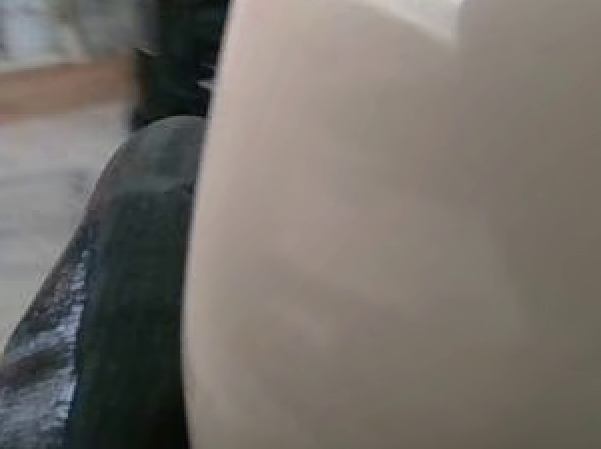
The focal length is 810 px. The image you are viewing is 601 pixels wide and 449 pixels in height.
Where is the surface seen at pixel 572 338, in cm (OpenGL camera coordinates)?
(2.2, -0.9, -7.2)

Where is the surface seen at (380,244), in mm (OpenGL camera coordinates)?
(7, -2, -70)

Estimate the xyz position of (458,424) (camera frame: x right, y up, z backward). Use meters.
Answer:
(0.014, -0.018, -0.076)

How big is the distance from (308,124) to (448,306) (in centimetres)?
1.9

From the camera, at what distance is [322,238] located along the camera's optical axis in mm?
72

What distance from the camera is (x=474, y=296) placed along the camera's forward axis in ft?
0.231

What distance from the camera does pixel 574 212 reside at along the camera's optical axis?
66mm

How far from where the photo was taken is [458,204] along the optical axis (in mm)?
67

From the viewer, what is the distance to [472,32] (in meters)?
0.062

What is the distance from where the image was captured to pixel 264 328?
3.04 inches

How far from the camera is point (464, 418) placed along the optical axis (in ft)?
0.249

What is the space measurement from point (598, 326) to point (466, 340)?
11 mm

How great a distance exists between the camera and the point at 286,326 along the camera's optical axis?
76 mm

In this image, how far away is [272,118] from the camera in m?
0.072

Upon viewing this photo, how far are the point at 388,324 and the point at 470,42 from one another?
1.00 inches
